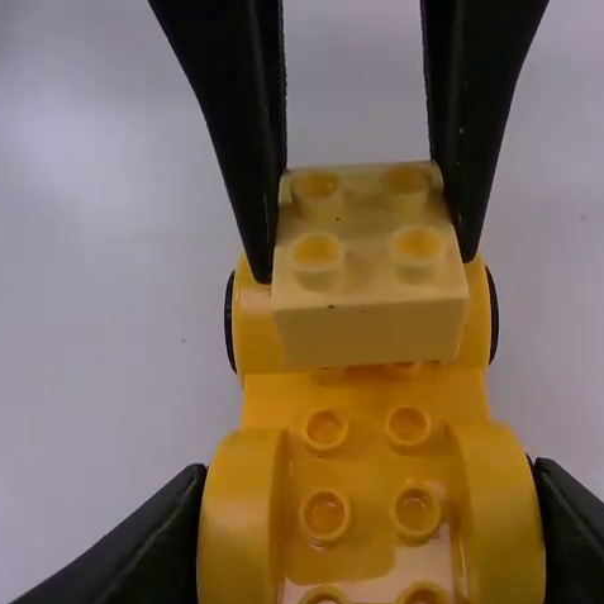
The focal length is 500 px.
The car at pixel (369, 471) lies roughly 0.004 m from the fingertips.
